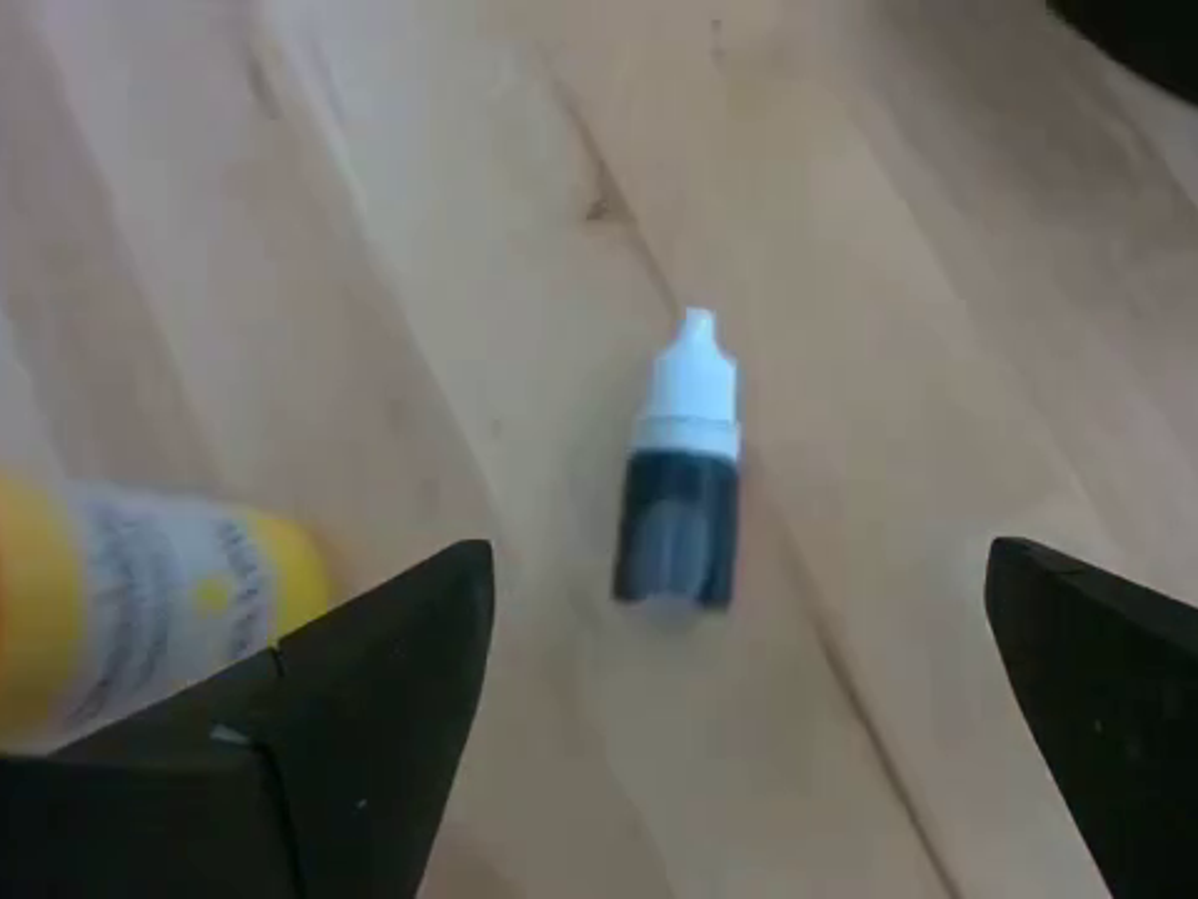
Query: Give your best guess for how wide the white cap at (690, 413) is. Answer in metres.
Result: 0.013
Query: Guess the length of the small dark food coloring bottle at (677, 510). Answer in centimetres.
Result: 4.7
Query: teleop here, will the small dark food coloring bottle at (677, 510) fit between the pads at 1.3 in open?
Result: Yes
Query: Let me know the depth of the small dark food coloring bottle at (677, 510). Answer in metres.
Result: 0.122
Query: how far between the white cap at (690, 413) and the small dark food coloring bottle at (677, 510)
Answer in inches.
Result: 0.6
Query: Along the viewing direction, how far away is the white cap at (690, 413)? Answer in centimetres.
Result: 12.6
